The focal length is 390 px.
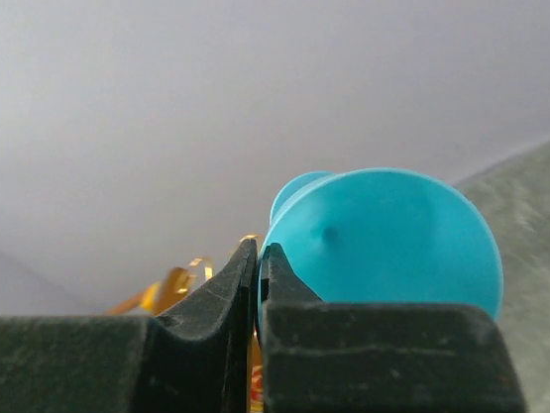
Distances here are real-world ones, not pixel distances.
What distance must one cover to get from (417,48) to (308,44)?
0.173 m

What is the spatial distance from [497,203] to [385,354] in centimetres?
73.5

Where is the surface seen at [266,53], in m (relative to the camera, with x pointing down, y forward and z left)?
(-0.250, 0.633, 0.015)

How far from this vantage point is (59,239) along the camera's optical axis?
2.971 ft

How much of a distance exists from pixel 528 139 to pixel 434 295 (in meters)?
0.690

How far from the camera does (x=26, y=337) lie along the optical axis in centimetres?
3.3

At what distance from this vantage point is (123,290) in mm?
1008

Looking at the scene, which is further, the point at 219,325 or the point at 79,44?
the point at 79,44

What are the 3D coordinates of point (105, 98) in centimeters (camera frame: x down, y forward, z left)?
(-19.3, 69.2, 30.3)

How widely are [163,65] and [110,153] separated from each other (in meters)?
0.217

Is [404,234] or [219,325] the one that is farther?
[404,234]

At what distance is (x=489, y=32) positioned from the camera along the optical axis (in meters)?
0.586

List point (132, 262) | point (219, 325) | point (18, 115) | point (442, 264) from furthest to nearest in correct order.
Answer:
1. point (132, 262)
2. point (18, 115)
3. point (442, 264)
4. point (219, 325)

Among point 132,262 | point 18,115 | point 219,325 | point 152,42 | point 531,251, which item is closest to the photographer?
point 219,325

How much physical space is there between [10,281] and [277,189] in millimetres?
676

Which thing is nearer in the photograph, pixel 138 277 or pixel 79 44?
pixel 79 44

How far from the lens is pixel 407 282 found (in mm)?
164

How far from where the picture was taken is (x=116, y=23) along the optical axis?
612 mm

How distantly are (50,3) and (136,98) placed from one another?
0.185m

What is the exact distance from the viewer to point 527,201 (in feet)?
2.054

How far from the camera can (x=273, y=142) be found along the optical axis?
0.733m

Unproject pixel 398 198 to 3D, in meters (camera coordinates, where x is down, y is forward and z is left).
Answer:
(-0.003, 0.157, -0.050)

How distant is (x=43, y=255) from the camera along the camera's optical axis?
3.074 feet
